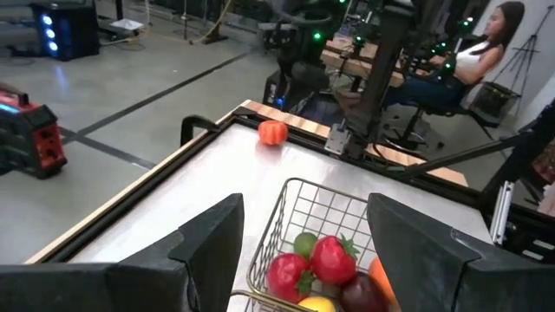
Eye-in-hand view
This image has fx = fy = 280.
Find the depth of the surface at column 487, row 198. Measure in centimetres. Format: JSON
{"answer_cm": 73.7}

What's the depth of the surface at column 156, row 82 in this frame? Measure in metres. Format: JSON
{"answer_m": 2.996}

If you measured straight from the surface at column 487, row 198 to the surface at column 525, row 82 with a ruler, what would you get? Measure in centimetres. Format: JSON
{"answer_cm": 499.5}

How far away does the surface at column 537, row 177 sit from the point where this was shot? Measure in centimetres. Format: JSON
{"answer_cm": 276.4}

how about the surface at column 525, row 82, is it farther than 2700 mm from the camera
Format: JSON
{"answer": true}

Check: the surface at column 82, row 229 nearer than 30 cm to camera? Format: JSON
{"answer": false}

